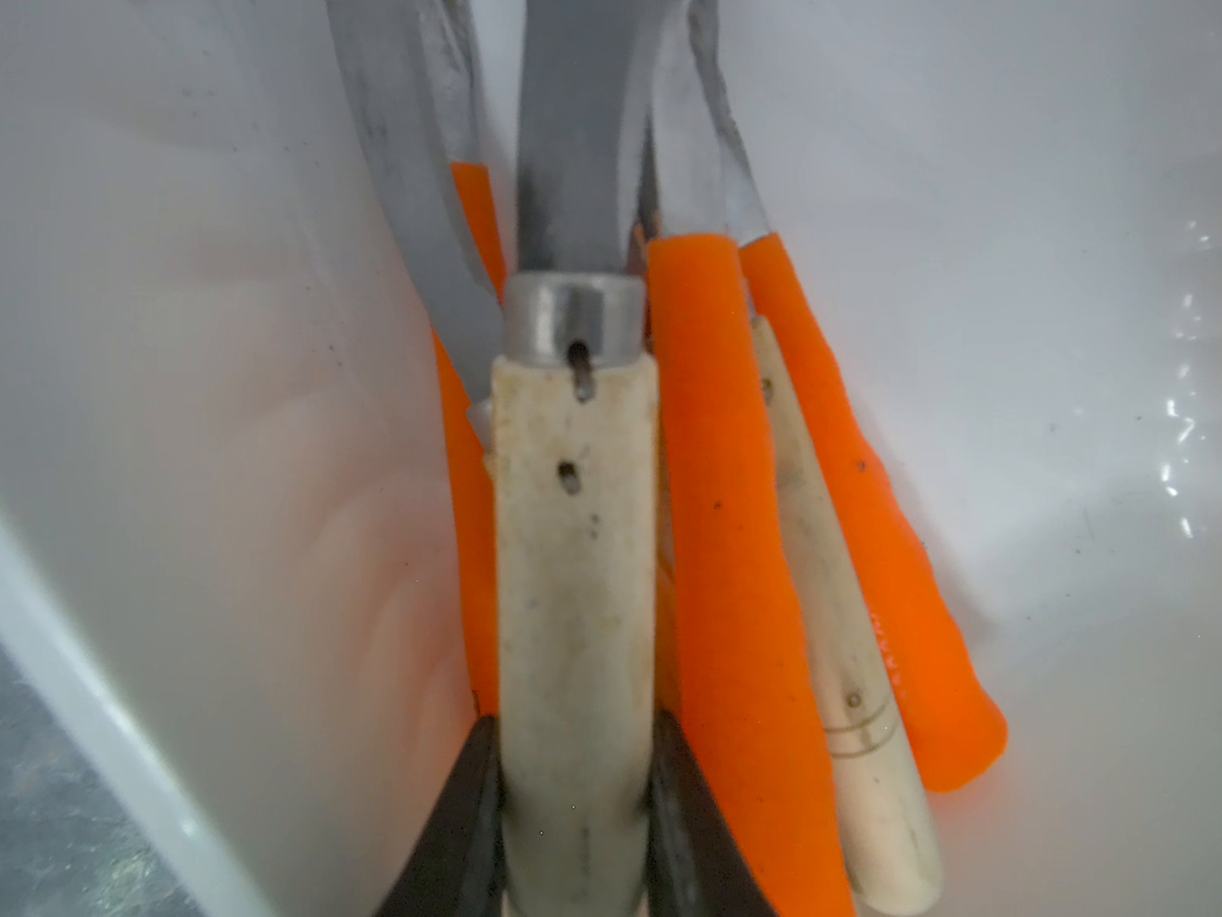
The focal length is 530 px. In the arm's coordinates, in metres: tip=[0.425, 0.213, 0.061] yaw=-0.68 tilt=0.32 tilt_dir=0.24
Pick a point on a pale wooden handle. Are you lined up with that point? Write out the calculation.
Pale wooden handle: at (890, 846)
Where the gripper would land: (576, 745)
Gap right in the picture ≈ 0.069 m
Gap up in the picture ≈ -0.033 m
Picture right, in the arm's axes = (cos(yaw), sin(yaw)) = (cos(-0.68), sin(-0.68)) = (0.778, -0.629)
Picture up, in the arm's axes = (-sin(yaw), cos(yaw)) = (0.629, 0.778)
Move = gap right × picture right + gap up × picture up = 0.069 × (0.778, -0.629) + (-0.033) × (0.629, 0.778) = (0.033, -0.069) m
Goal = tip + move = (0.425, 0.213) + (0.033, -0.069) = (0.458, 0.144) m
Distance to move = √(0.033² + (-0.069)²) = 0.076 m
Lined up (within 0.02 m)? 0.076 ≥ 0.02, so no
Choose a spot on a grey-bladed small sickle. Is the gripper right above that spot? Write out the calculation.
Grey-bladed small sickle: at (368, 47)
Where the gripper would land: (576, 745)
Gap right in the picture ≈ -0.030 m
Gap up in the picture ≈ 0.109 m
Picture right, in the arm's axes = (cos(yaw), sin(yaw)) = (cos(-0.68), sin(-0.68)) = (0.778, -0.629)
Picture up, in the arm's axes = (-sin(yaw), cos(yaw)) = (0.629, 0.778)
Move = gap right × picture right + gap up × picture up = -0.030 × (0.778, -0.629) + 0.109 × (0.629, 0.778) = (0.045, 0.104) m
Goal = tip + move = (0.425, 0.213) + (0.045, 0.104) = (0.470, 0.317) m
Distance to move = √(0.045² + 0.104²) = 0.113 m
Lined up (within 0.02 m)? 0.113 ≥ 0.02, so no
